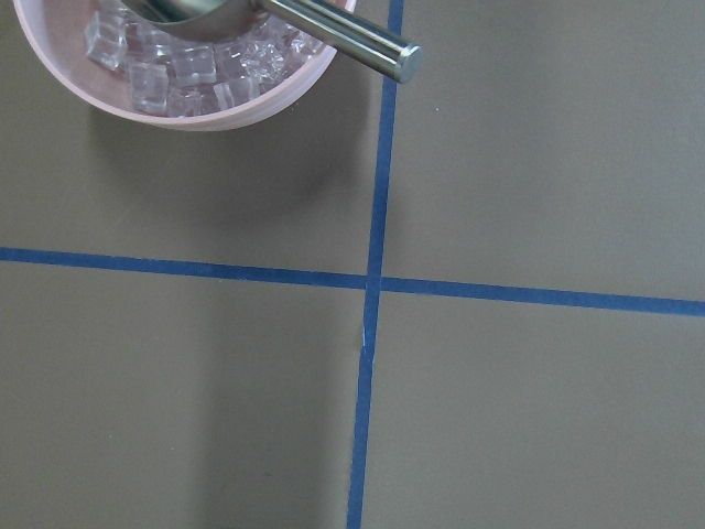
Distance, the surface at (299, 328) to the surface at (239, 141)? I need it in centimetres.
14.1 centimetres
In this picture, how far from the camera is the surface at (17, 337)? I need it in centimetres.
37.3 centimetres
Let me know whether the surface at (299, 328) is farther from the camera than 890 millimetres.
No
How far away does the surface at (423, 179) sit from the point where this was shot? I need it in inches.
14.1 inches
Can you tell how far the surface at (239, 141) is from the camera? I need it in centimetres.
36.7 centimetres
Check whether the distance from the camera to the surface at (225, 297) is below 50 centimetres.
Yes
